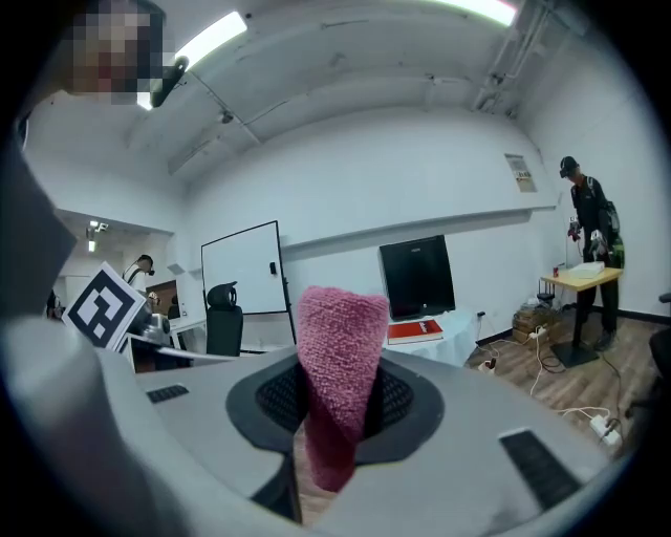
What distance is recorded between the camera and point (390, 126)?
1432 millimetres

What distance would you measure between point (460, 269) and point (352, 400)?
1.83 m

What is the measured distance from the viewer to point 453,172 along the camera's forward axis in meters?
1.30

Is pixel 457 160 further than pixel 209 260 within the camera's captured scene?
No

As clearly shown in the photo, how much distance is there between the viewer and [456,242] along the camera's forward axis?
1.40m

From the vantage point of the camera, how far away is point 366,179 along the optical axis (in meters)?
1.46

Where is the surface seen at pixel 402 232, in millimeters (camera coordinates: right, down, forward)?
(661, -335, 1512)

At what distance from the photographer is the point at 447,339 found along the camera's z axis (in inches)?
22.13

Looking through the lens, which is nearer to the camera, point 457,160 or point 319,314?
point 319,314

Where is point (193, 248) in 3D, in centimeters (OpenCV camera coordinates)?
(-218.0, -26.4, 191.5)

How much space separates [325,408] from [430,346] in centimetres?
67.2

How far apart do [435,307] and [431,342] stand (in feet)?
1.15

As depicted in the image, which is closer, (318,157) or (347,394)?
(347,394)

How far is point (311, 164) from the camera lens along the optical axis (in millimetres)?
1583

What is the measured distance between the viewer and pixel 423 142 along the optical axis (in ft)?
4.46

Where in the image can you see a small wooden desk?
(577, 275)

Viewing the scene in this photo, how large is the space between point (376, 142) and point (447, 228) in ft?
3.94

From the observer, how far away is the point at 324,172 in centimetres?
155.0

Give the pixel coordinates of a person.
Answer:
(589, 220)
